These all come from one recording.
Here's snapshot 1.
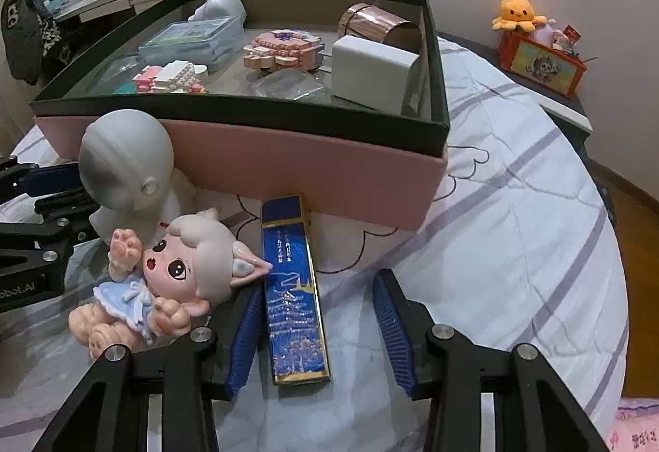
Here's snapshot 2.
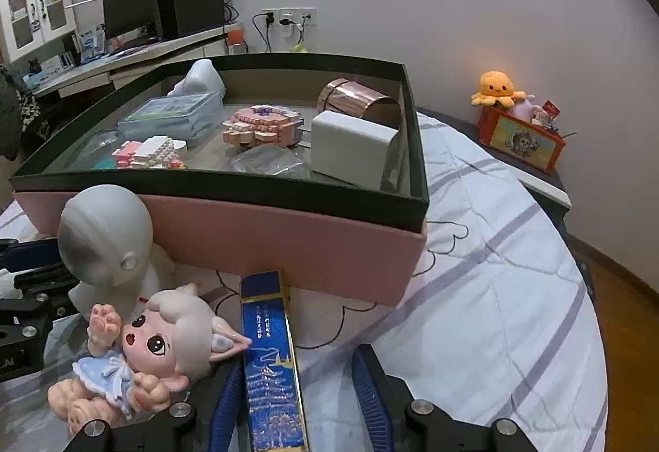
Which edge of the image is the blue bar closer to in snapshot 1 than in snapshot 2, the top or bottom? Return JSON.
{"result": "top"}
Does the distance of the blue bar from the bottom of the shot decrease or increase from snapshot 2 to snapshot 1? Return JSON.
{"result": "increase"}
